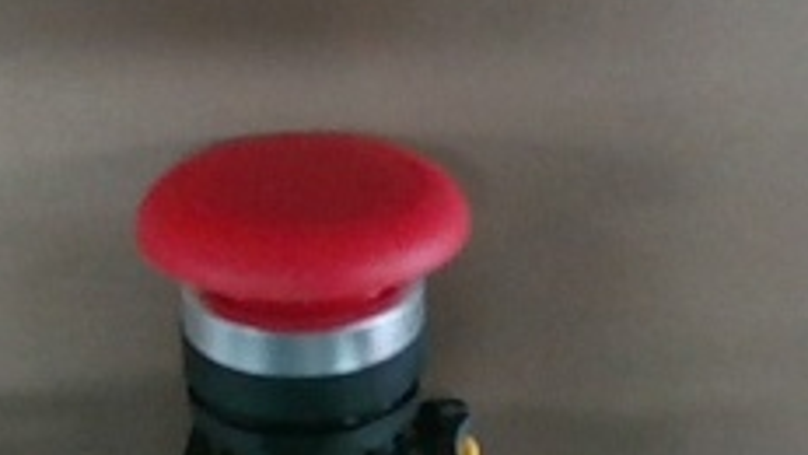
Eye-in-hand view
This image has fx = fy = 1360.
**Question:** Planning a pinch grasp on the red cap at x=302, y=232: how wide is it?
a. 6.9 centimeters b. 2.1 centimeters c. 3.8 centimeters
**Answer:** c. 3.8 centimeters

